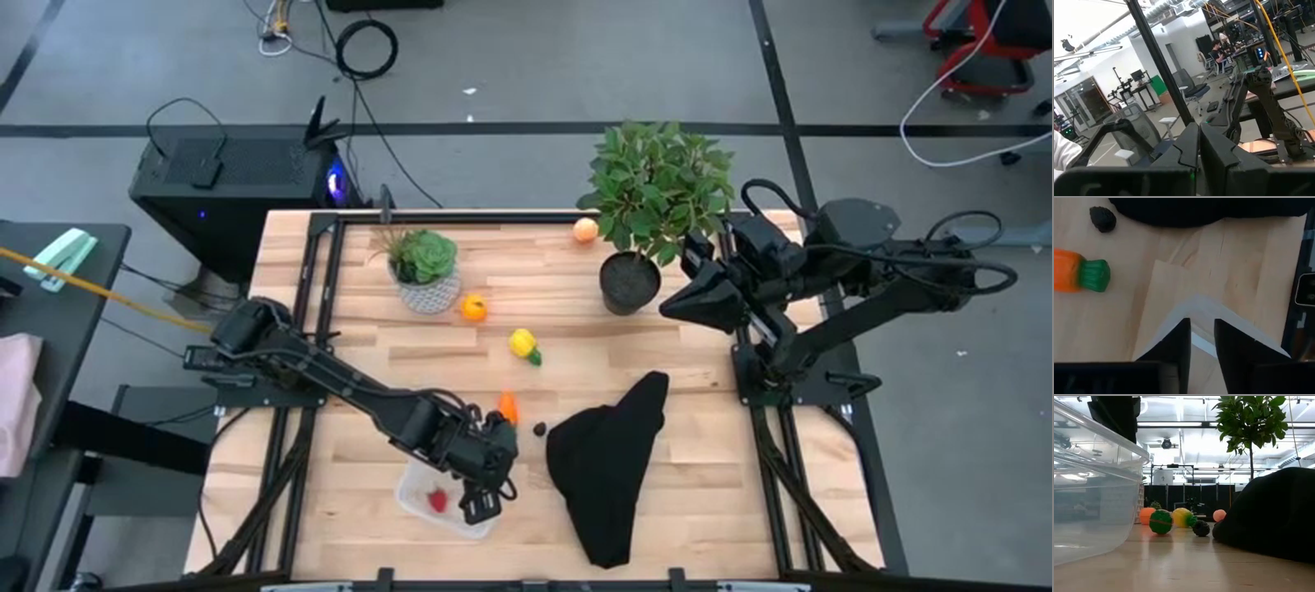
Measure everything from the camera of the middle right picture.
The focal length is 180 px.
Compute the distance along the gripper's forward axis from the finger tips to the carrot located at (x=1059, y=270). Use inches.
1.9 inches
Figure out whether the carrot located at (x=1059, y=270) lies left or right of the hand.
left
